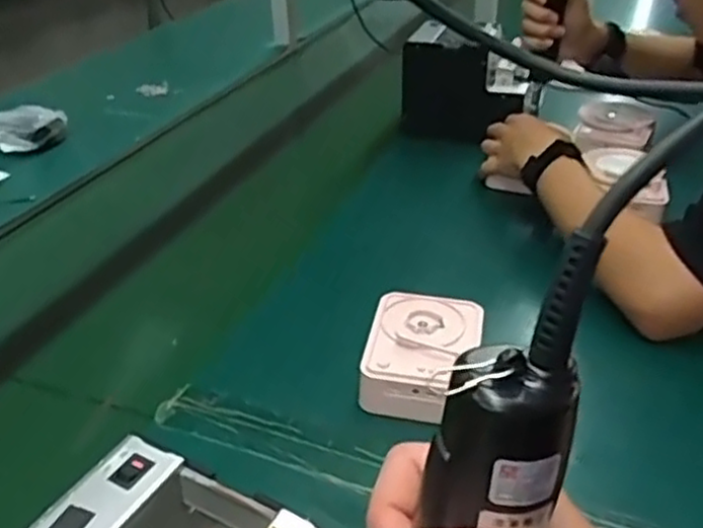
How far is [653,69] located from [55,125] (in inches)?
34.94

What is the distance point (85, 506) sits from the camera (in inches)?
14.04

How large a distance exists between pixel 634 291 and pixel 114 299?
86.7 centimetres

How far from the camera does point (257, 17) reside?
167.3 cm

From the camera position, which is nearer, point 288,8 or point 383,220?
point 383,220

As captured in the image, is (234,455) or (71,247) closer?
(234,455)

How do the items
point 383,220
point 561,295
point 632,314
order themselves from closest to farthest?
point 561,295
point 632,314
point 383,220

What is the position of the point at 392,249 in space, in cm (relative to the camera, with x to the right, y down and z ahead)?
(6.4, -2.2, 115.2)

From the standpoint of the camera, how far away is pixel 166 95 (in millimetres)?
1357

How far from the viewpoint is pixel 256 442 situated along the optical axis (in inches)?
23.32

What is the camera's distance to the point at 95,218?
1279 millimetres

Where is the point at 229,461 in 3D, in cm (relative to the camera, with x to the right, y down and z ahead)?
(-9.7, 15.8, 58.2)

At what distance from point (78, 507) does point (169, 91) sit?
1118 mm

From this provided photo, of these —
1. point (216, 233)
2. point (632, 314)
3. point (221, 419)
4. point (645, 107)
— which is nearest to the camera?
point (221, 419)

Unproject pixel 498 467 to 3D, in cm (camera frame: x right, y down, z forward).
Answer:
(4.2, 5.9, 21.3)

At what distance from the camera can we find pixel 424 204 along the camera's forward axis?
1096 millimetres

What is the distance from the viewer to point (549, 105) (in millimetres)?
1167

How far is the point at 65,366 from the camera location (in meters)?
1.189

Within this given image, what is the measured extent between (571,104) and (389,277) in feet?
1.251

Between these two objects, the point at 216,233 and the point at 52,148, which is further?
the point at 216,233

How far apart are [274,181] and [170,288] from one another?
26.2 cm

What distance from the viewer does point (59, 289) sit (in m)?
1.207

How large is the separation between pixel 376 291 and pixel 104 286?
0.462 meters
